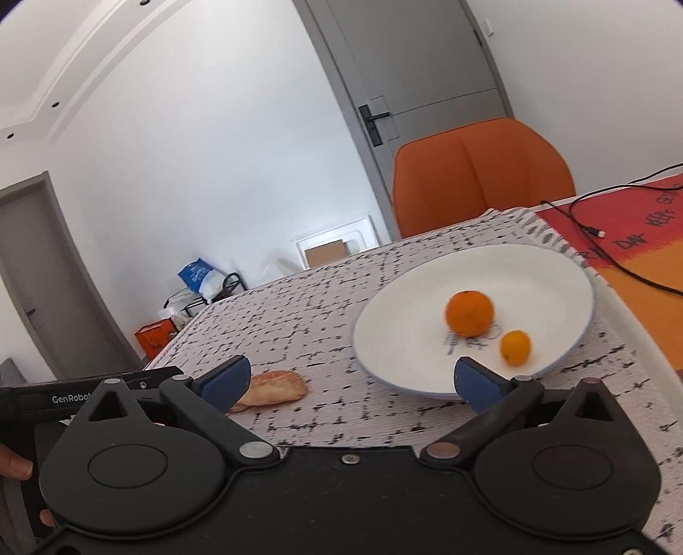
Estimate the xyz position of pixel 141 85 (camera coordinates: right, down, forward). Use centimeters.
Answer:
(-146.3, -137.8, 155.4)

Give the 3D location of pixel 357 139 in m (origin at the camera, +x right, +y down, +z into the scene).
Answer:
(0.035, -0.767, 1.602)

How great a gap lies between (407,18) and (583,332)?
1.824 metres

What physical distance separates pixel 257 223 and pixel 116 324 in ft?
5.551

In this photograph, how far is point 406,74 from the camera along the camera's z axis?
1.407 meters

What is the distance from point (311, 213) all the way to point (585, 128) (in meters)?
1.483

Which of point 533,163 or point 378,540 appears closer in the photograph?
point 378,540

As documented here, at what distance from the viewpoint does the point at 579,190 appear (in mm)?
1020

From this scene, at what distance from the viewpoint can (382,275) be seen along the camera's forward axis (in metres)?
0.447

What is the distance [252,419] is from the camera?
0.273 m

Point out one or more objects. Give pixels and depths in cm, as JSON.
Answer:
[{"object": "small kumquat", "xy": [515, 347], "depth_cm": 20.0}, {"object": "white plate", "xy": [555, 265], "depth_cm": 24.6}, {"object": "pomelo segment", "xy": [275, 387], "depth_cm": 28.2}]

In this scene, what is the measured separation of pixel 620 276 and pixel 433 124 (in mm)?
1526

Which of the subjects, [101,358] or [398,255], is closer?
[398,255]

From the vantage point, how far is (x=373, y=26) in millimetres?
1305

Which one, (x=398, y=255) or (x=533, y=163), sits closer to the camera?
(x=398, y=255)

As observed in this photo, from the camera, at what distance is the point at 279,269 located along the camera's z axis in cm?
185.4

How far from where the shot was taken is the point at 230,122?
1.644 metres

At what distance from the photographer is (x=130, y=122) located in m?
1.677
